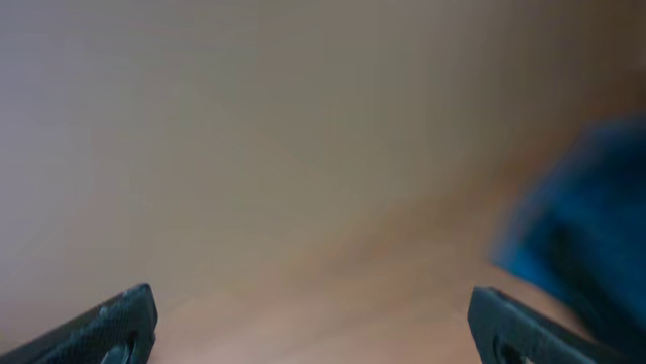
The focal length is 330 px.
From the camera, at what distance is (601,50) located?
1.779 ft

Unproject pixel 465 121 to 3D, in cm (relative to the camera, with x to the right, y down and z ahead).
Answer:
(26.2, -10.6, 58.6)

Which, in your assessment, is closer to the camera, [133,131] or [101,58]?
[101,58]

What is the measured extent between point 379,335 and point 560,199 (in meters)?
0.321

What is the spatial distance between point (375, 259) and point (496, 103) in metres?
0.348

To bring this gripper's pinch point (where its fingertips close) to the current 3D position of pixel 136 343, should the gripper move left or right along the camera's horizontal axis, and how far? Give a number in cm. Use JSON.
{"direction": "left", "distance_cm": 4.7}

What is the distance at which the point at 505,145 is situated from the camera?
24.46 inches

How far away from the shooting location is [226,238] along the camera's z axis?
0.659 meters

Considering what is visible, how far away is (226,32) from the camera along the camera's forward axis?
18.51 inches

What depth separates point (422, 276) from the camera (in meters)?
0.508

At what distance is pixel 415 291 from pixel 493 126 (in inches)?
13.15

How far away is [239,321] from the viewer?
651mm

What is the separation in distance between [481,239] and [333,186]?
0.876ft

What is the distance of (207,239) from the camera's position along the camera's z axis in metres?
0.655

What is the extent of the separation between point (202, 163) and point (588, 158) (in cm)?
61.8

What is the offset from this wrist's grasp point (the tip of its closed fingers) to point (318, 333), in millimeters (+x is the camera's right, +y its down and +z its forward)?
(-2, 210, 432)

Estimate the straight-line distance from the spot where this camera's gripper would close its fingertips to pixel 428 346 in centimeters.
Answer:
39.5

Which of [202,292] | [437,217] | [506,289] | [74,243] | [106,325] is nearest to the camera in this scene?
[106,325]

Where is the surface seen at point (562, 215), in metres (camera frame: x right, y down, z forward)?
(0.325, 0.047, 0.434)

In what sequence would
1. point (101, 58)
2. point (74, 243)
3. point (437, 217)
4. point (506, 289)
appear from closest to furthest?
point (506, 289), point (101, 58), point (437, 217), point (74, 243)

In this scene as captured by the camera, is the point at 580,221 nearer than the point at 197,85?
Yes

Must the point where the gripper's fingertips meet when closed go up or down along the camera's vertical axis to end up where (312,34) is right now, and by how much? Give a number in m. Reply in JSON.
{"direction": "up", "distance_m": 0.251}

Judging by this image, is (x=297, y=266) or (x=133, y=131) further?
(x=297, y=266)

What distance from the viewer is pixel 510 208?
520 millimetres

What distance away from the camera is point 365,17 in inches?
18.94

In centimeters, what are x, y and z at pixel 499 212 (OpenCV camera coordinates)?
(28.9, 5.1, 52.5)

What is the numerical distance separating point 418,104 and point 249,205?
35.7 cm
